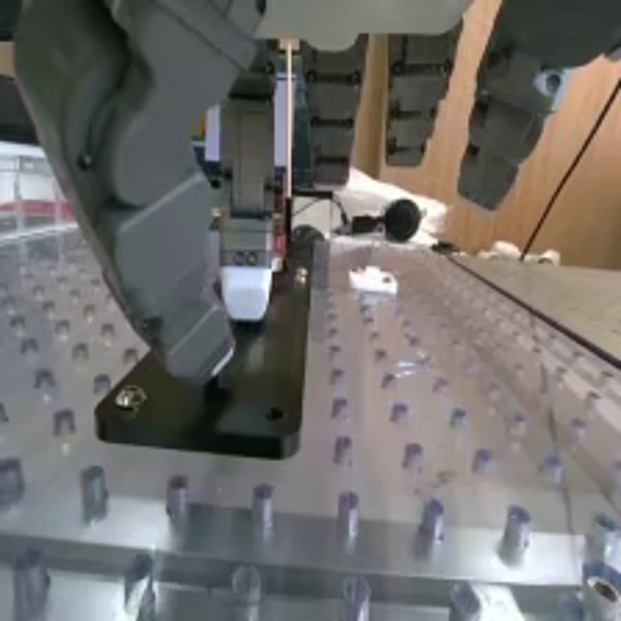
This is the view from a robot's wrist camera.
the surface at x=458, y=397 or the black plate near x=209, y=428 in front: The black plate near x=209, y=428
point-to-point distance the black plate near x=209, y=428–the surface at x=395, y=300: 20.7cm
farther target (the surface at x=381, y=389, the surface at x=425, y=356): The surface at x=425, y=356
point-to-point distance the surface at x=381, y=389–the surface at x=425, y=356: 4.9cm
